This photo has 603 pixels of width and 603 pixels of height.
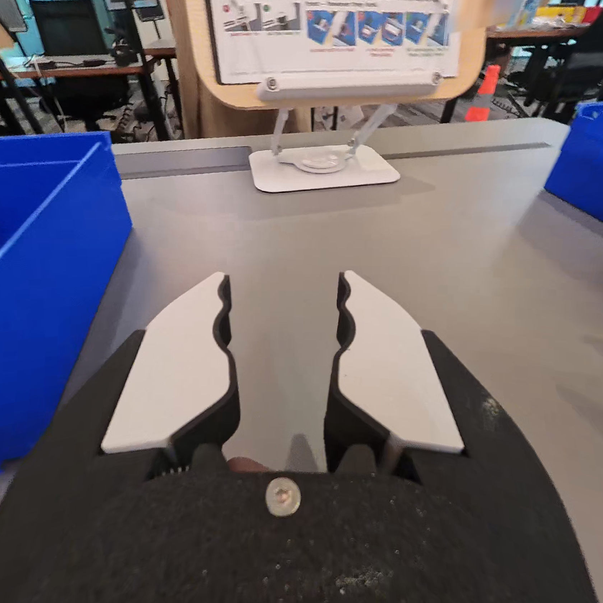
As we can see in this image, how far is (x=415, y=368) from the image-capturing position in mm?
80

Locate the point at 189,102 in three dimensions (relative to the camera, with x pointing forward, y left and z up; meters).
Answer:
(1.280, 0.517, 0.910)

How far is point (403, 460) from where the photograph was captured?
6.3cm

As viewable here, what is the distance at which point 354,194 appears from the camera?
416 mm

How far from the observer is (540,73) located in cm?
226.9

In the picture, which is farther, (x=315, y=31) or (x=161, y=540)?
(x=315, y=31)

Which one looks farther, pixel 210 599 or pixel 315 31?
pixel 315 31

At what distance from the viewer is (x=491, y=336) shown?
24.5cm

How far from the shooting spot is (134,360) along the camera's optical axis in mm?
78

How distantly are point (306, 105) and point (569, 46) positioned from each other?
10.813 feet

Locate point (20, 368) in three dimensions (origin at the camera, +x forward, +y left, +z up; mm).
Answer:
(154, 157, -37)

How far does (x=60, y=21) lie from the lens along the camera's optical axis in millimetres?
2012

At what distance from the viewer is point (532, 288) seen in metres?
0.286

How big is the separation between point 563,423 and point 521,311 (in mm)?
100

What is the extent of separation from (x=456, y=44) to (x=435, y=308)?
0.327m

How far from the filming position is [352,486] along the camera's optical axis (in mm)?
52

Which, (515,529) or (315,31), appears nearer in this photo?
(515,529)

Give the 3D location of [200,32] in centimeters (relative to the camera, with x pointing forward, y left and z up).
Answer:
(28.9, 10.5, 27.8)

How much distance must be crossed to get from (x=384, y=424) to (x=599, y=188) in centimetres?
48.2

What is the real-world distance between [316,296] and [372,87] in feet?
0.819

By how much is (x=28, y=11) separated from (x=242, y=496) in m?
7.021
